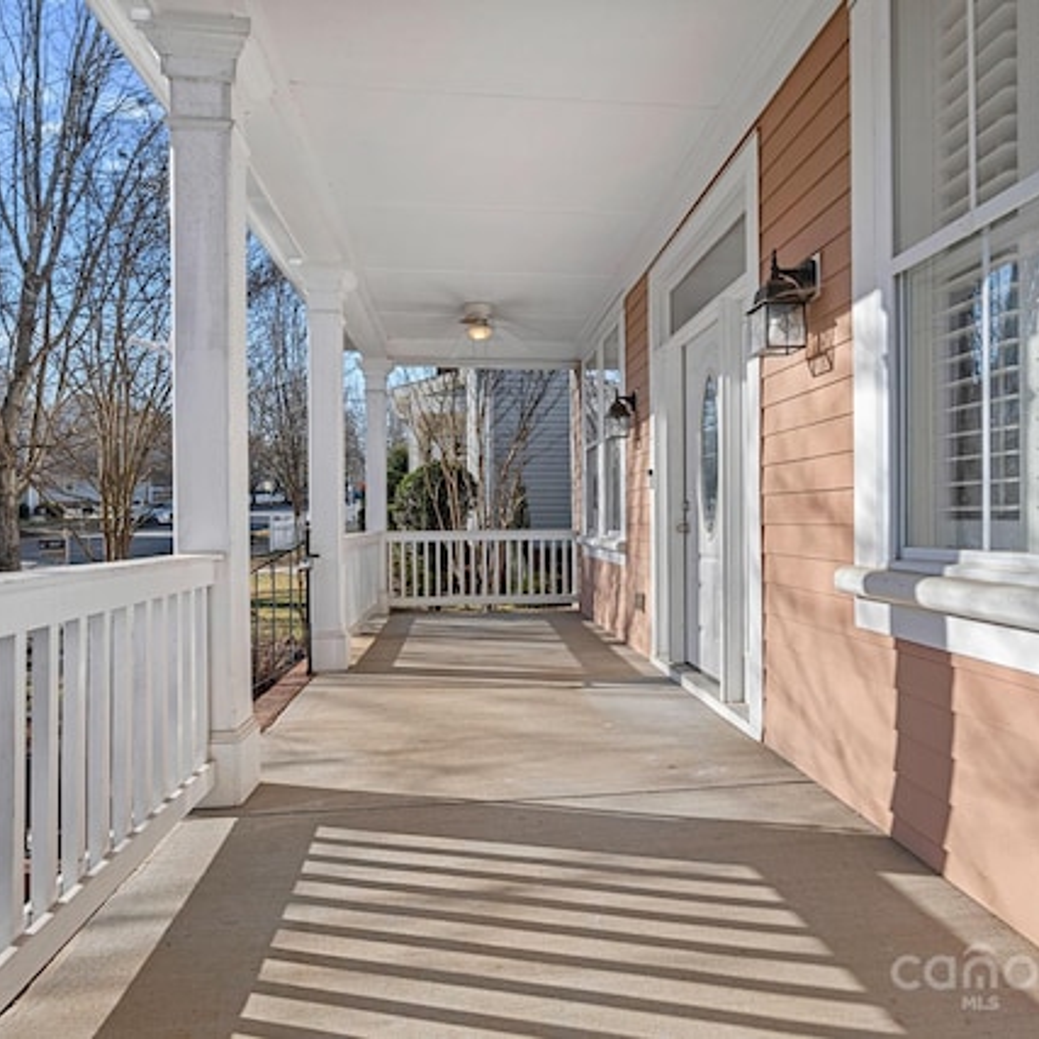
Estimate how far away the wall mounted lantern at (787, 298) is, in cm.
301.8
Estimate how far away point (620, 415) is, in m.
6.055
